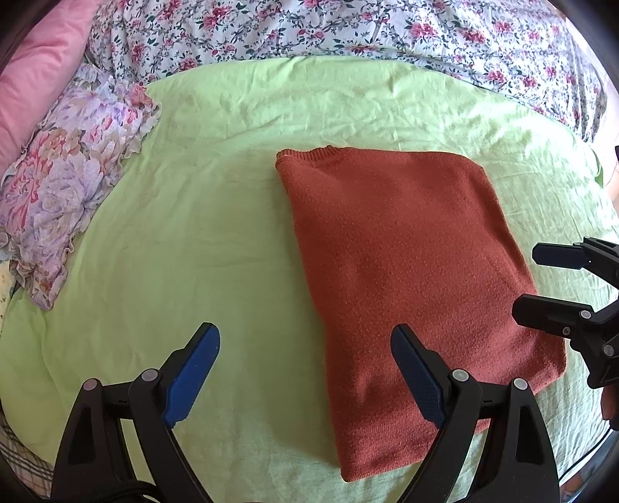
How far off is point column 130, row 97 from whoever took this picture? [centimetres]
approx. 29.3 cm
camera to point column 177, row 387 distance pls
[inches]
approx. 2.6 in
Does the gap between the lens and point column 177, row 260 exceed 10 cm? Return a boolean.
true
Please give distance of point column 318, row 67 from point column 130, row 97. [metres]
approx. 0.368 m
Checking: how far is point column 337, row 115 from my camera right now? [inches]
approx. 12.2 in
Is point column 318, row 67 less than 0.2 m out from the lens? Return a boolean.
false
